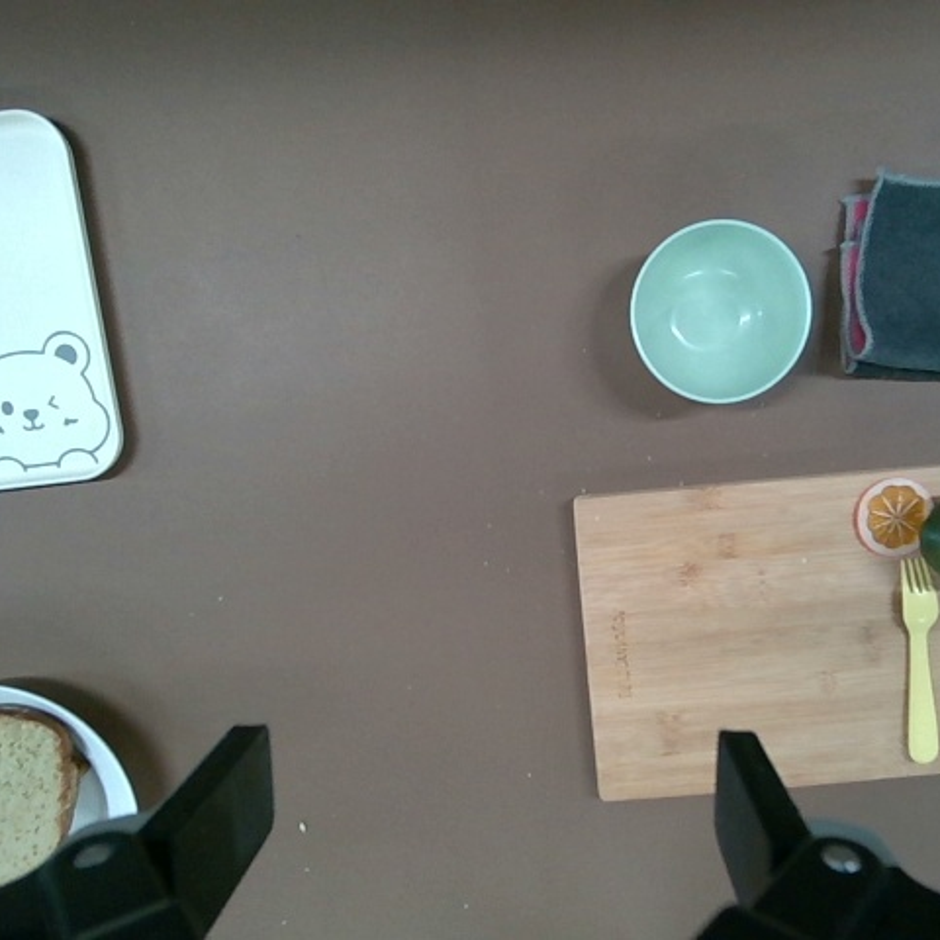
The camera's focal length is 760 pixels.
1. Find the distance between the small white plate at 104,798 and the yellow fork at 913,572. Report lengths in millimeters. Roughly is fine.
636
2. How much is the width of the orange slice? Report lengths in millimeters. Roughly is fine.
47
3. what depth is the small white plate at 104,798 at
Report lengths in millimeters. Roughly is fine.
579
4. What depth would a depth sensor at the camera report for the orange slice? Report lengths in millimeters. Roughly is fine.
548
